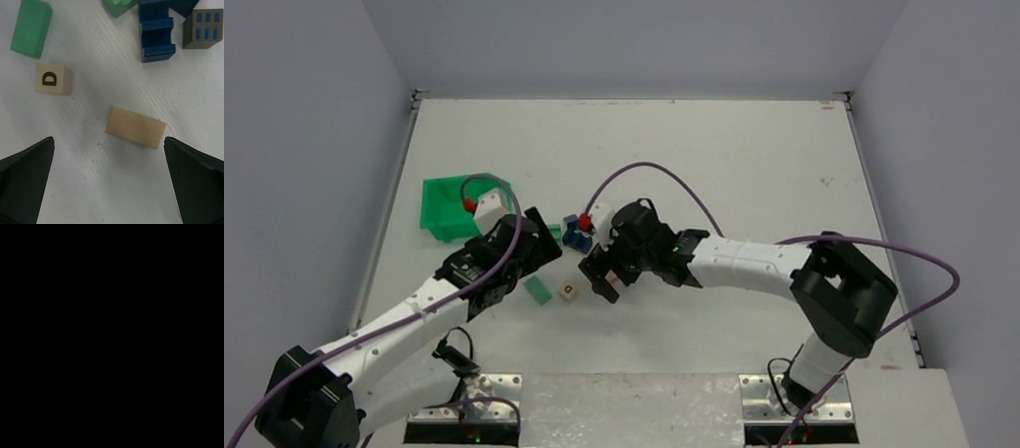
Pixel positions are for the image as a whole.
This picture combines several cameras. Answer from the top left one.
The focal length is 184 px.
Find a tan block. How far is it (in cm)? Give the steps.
Position in the image: (135, 127)
Edges: (109, 119), (162, 136)
Size in the image = sqrt((162 - 109)**2 + (136 - 119)**2) = 56 px
Physical size ~ 5.8 cm
Distance = focal length * physical size / size in the image = 184 * 5.8 / 56 = 19.1 cm
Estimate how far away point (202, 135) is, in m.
0.20
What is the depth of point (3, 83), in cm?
21.4
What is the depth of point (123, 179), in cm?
21.3
